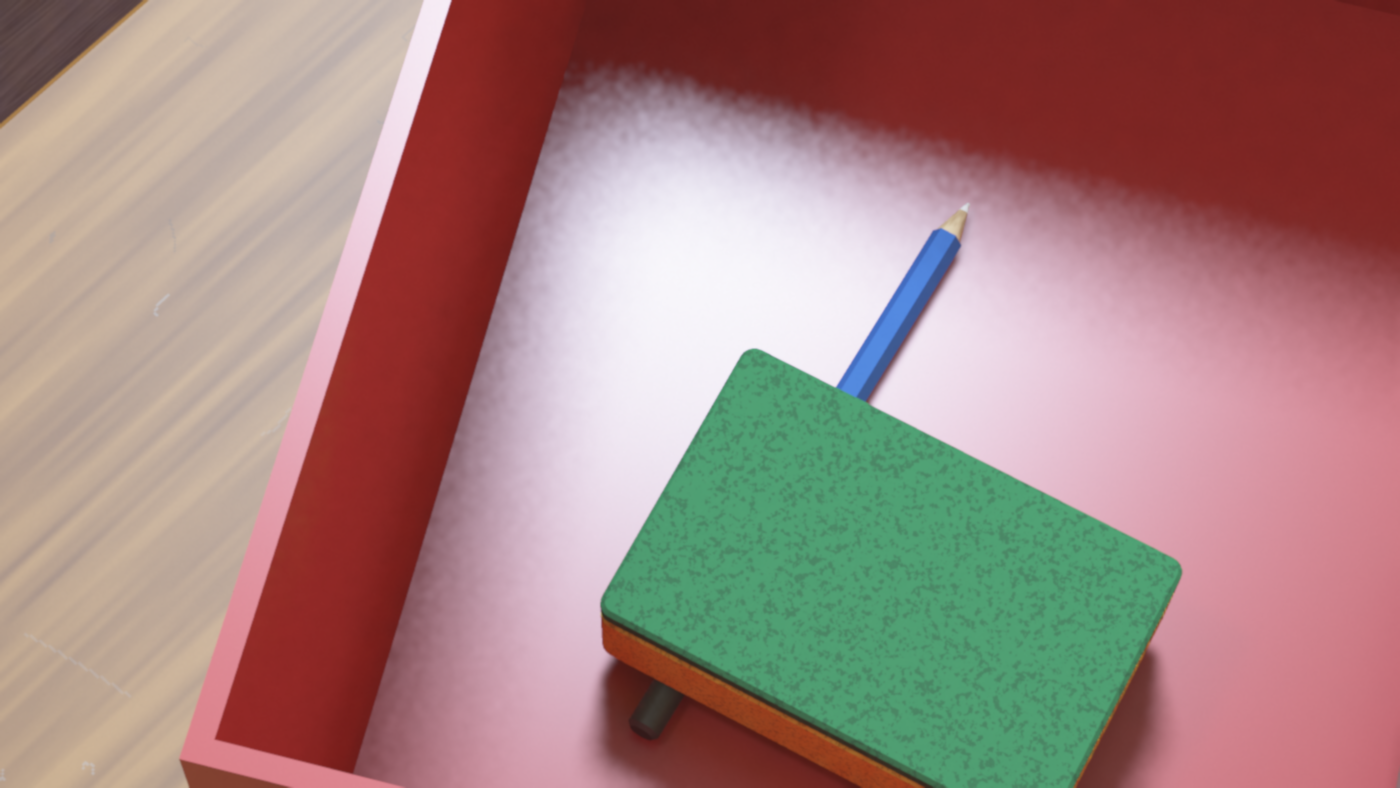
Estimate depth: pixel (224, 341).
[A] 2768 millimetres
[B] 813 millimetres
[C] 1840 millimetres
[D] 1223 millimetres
[B] 813 millimetres
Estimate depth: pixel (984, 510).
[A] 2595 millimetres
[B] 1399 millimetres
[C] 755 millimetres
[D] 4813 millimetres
[C] 755 millimetres
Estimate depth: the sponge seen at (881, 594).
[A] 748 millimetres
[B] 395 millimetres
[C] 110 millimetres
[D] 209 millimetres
[A] 748 millimetres
